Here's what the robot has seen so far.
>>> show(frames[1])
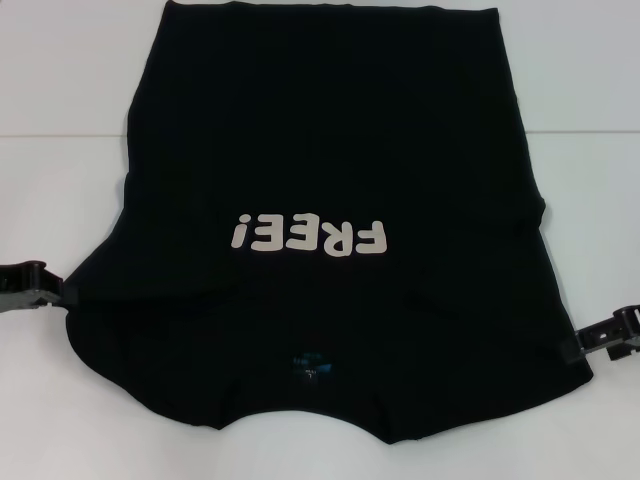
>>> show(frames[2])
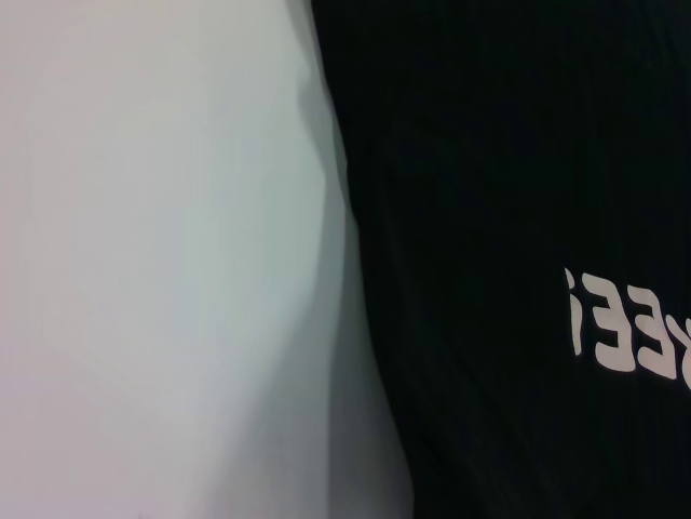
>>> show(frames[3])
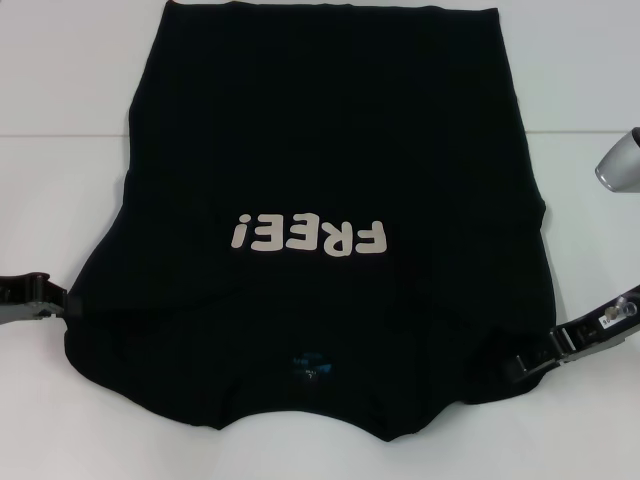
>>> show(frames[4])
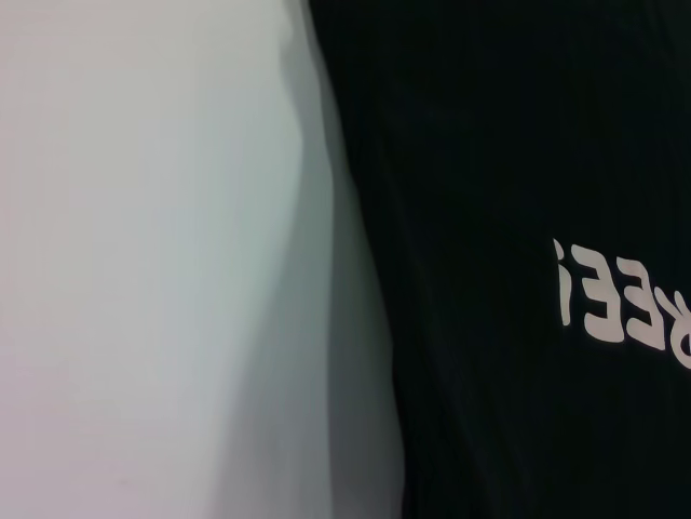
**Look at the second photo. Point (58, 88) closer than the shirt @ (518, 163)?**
yes

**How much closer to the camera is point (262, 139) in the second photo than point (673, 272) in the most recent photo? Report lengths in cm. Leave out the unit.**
15.0

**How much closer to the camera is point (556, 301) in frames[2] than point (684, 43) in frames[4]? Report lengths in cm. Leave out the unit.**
24.8

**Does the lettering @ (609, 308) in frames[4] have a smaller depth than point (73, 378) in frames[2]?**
no

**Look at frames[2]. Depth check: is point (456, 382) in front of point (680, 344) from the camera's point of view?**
yes

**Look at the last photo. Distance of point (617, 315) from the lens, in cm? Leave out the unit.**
35.9

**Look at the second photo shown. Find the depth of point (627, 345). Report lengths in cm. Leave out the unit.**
35.8

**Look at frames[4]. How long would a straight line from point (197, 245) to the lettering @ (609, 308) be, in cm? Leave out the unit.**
23.7

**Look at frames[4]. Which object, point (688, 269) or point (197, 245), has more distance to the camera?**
point (688, 269)

